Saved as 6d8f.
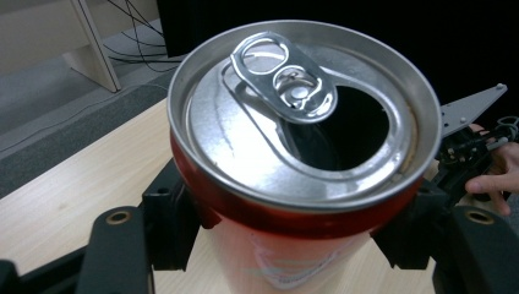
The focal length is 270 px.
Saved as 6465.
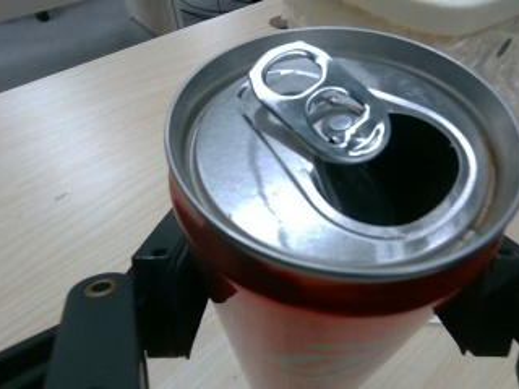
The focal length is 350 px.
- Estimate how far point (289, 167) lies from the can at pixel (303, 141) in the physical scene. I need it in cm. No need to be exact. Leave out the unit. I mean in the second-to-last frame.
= 1
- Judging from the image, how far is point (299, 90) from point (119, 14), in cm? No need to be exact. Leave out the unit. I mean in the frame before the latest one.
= 184
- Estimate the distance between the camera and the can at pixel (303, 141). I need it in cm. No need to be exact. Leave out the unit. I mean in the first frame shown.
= 7
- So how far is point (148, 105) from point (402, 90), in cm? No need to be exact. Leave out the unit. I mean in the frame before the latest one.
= 173
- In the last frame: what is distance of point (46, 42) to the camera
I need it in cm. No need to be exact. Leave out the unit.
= 196
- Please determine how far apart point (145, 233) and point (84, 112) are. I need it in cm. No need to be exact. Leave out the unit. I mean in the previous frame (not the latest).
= 185
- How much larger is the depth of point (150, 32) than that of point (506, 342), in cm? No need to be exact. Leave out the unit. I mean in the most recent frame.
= 191
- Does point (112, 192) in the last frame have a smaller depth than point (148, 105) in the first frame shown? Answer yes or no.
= Yes
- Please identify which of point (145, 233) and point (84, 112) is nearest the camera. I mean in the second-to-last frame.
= point (145, 233)
